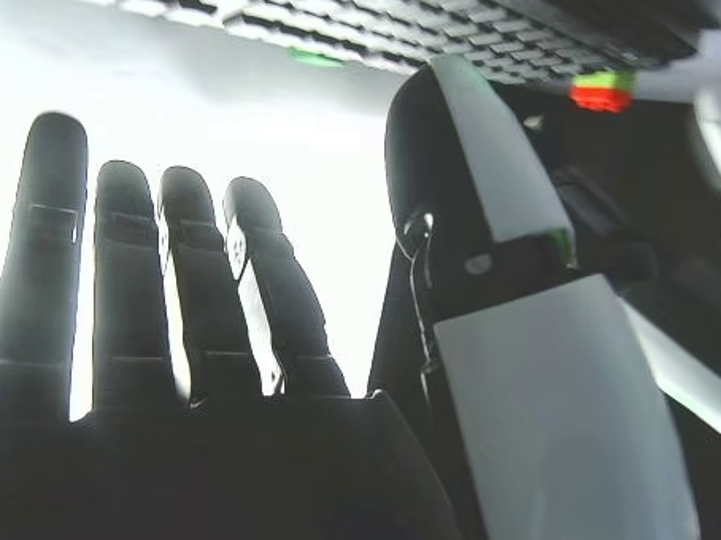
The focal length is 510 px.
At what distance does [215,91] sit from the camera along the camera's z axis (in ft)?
1.39

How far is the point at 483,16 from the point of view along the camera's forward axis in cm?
22.5

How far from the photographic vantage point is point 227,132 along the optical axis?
1.456 feet

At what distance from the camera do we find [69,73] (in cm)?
35.0

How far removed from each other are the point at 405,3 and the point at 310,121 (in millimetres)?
293

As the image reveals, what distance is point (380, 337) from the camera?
65.6 cm

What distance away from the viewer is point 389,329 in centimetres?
64.9

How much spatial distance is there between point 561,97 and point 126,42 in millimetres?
537

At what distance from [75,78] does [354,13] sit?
242 millimetres

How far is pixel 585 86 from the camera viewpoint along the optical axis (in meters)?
0.44

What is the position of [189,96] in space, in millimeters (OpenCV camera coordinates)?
(-138, -140, 412)

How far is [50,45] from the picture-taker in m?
0.34

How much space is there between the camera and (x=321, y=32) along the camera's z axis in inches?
9.80

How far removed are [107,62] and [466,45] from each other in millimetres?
258

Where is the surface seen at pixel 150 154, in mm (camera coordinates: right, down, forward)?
(-170, -93, 406)

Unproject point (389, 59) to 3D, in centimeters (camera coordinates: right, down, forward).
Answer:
(1.6, -11.5, 29.4)
